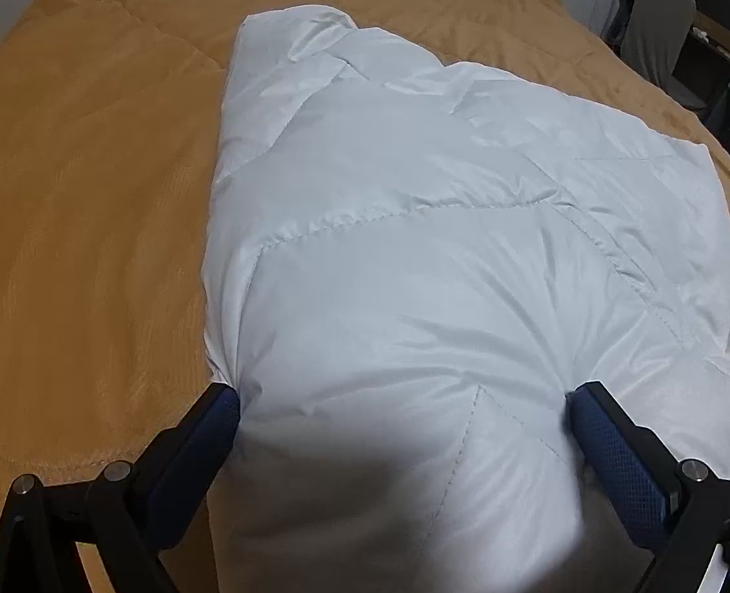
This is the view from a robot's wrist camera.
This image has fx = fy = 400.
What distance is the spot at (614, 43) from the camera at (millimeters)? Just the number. 1399
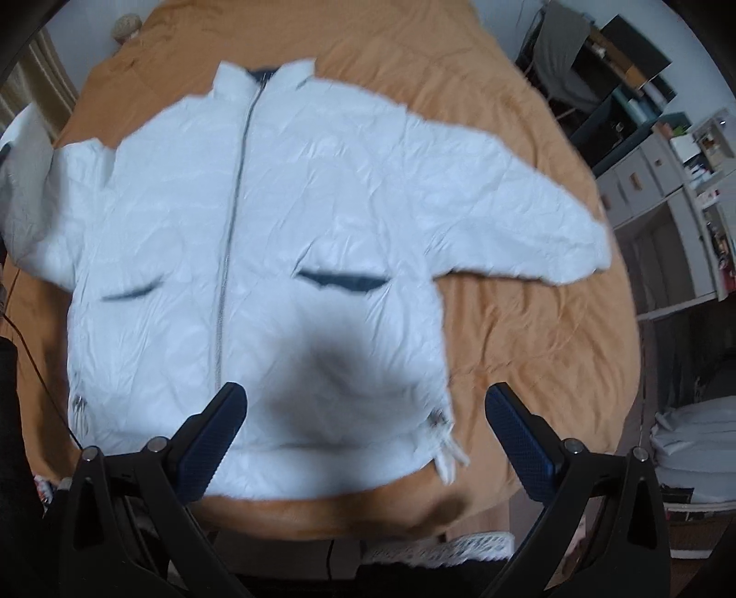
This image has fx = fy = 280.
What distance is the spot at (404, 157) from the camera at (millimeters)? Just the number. 406
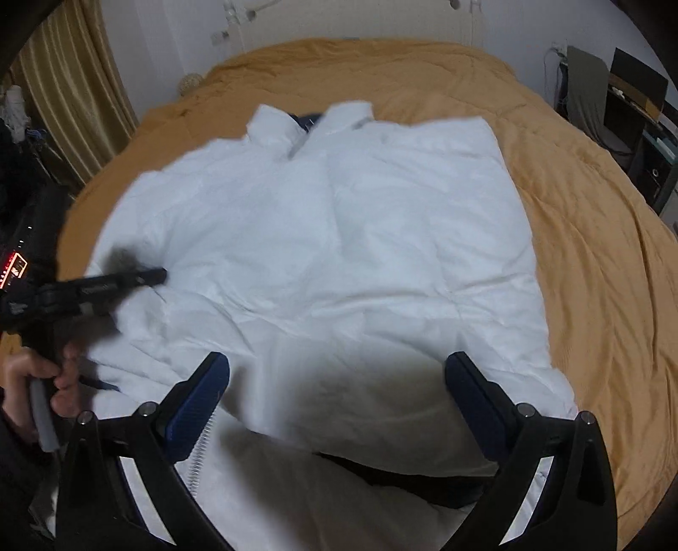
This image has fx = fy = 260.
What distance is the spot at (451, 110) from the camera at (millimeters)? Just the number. 460
